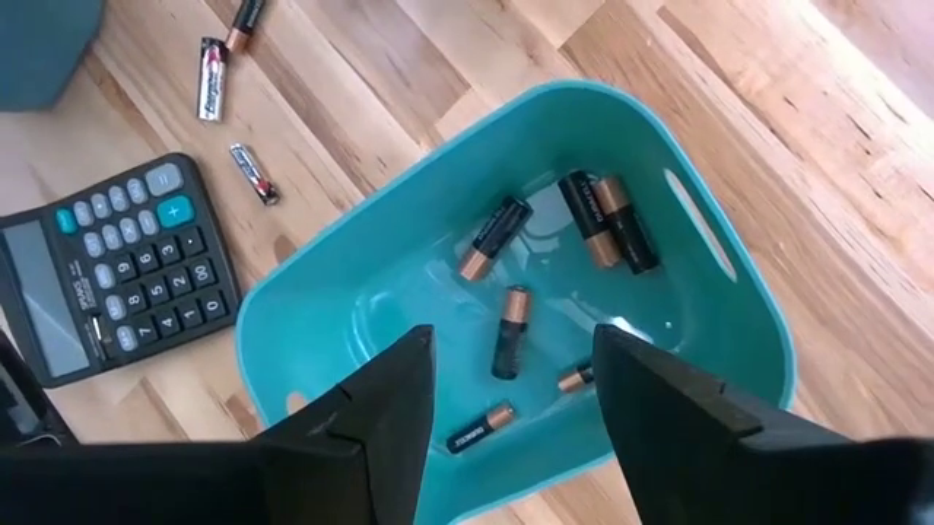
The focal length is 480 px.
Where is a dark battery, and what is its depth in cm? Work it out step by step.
Position in the image: (618, 209)
Edges: (604, 180), (645, 270)
Apparent span = √((645 - 604)² + (270 - 180)²) = 99 px
True span ≈ 4.7 cm
Distance = focal length · true span / apparent span = 480 · 4.7 / 99 = 22.8 cm
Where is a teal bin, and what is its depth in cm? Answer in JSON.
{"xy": [371, 283], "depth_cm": 27.6}
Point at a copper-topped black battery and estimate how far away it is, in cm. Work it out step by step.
Position in the image: (575, 188)
Edges: (570, 175), (612, 265)
Apparent span = √((612 - 570)² + (265 - 175)²) = 99 px
True span ≈ 4.8 cm
Distance = focal length · true span / apparent span = 480 · 4.8 / 99 = 23.3 cm
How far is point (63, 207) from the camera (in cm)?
30.9
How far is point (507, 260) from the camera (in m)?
0.260
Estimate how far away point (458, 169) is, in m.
0.199
